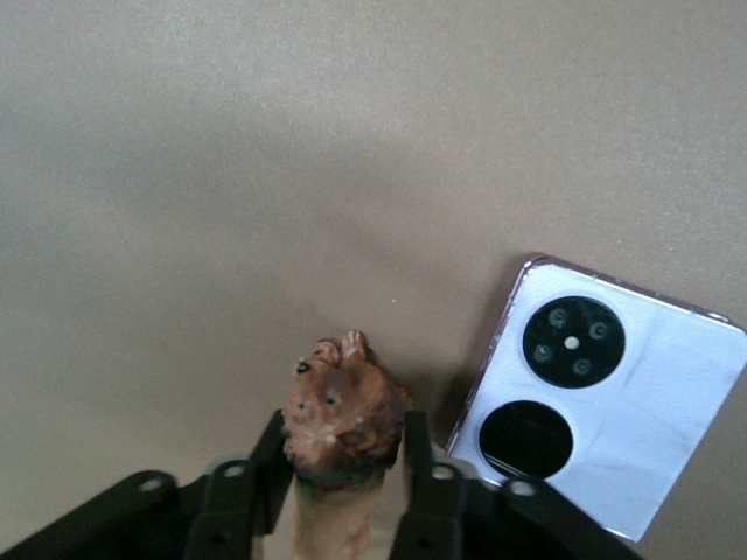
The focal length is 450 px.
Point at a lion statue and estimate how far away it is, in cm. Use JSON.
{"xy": [339, 413], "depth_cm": 11.7}
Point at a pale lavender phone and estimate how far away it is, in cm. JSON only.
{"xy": [607, 404], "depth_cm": 14.8}
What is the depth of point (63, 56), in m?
0.18
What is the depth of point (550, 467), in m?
0.16
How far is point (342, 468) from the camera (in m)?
0.12
